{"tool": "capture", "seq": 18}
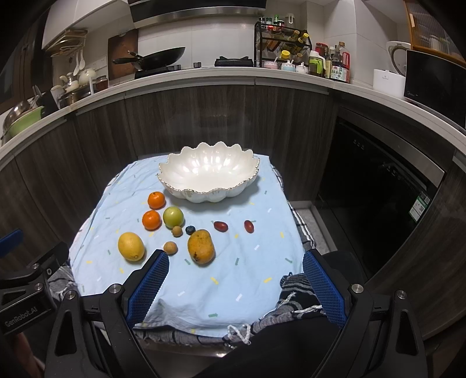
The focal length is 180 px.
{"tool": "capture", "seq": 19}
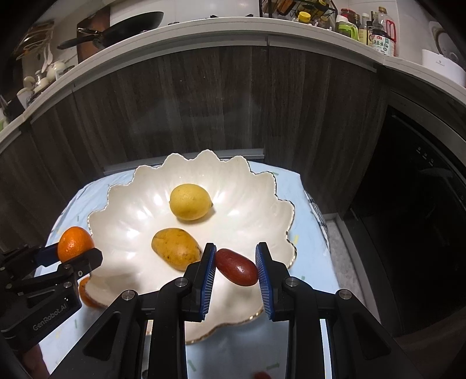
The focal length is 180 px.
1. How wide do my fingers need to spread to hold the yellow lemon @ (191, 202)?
The yellow lemon @ (191, 202): about 2.4 inches.
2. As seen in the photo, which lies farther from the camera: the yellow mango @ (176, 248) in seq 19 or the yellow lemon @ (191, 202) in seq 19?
The yellow lemon is deeper.
